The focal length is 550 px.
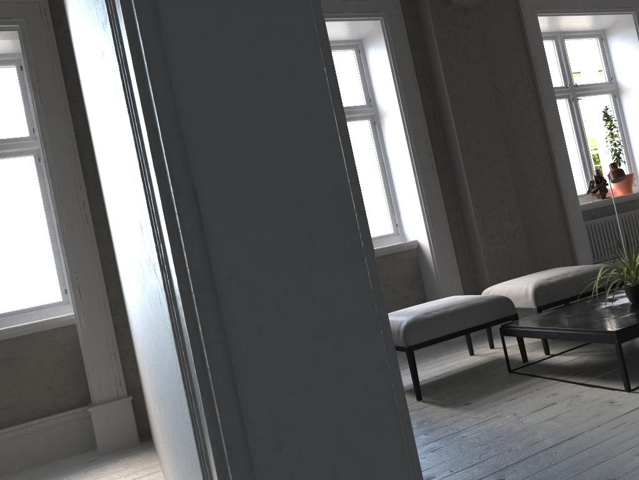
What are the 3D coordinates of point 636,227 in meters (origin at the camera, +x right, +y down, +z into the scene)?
(3.04, -0.13, 5.72)

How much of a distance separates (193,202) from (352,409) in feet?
0.91

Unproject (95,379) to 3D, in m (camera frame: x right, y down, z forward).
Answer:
(-1.56, 0.88, 3.49)

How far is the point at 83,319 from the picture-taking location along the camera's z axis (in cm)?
350

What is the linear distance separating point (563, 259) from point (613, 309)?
2.10 meters

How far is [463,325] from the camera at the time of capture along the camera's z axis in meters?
3.34

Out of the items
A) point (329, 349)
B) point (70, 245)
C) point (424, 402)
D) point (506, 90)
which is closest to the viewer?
point (329, 349)

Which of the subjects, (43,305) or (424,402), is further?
(43,305)

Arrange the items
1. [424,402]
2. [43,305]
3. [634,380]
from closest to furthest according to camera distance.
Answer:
[634,380] → [424,402] → [43,305]

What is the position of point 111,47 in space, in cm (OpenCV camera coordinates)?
(-46, -38, 109)

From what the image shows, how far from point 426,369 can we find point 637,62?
432cm

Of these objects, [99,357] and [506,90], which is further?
[506,90]

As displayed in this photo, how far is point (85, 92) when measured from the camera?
2.95m

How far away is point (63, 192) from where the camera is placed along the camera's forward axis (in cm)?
353

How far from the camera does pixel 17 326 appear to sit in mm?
3517

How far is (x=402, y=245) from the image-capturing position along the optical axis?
4.68m

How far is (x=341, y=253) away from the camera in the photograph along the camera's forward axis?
0.61 m

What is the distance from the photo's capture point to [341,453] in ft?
1.93

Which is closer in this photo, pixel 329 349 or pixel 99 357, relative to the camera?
pixel 329 349

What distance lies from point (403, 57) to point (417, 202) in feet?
4.03

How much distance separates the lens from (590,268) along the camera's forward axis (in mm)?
3868

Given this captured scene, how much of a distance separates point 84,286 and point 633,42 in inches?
231

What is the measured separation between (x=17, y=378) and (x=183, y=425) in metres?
2.98
